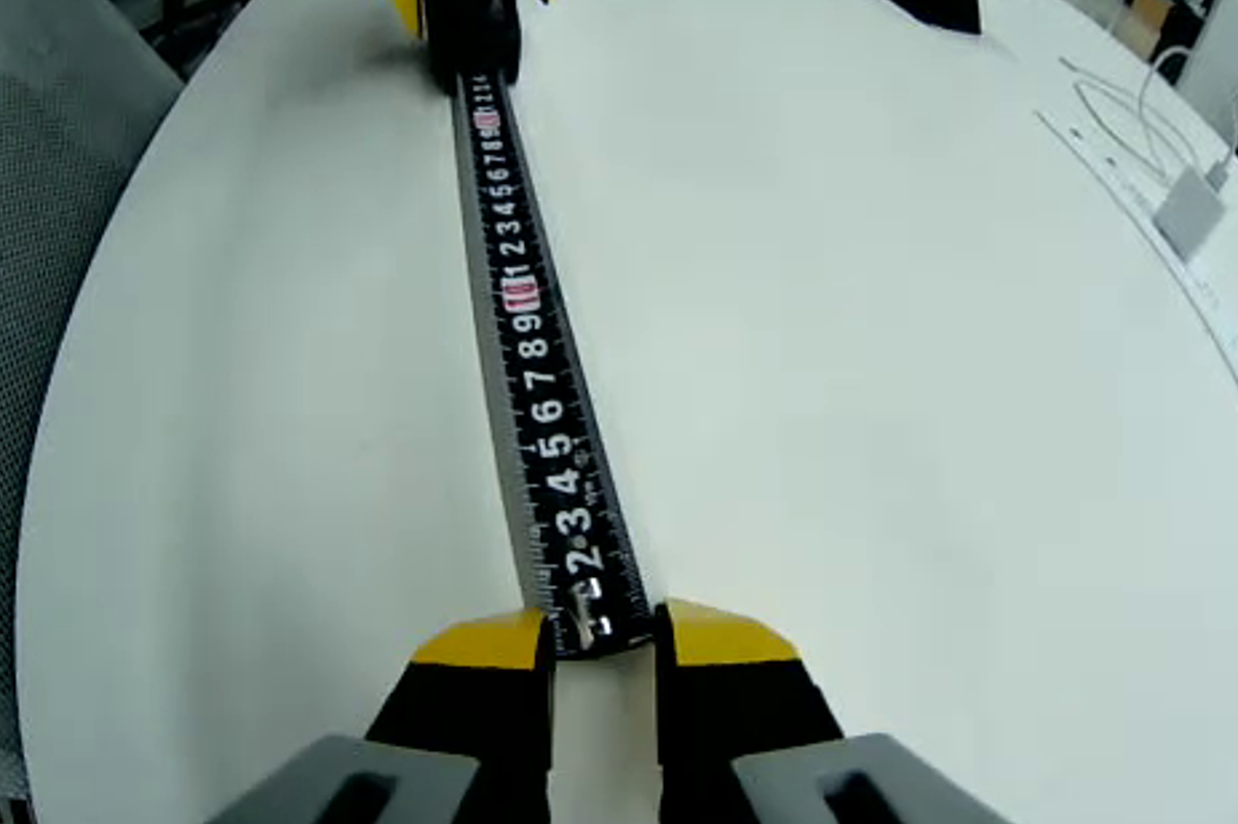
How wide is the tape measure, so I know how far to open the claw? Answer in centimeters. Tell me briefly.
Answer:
From the image, the width of the tape measure is estimated at 2.7 cm.
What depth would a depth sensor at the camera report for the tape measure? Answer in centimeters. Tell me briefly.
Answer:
The tape measure has a depth from the camera of 12.4 cm.
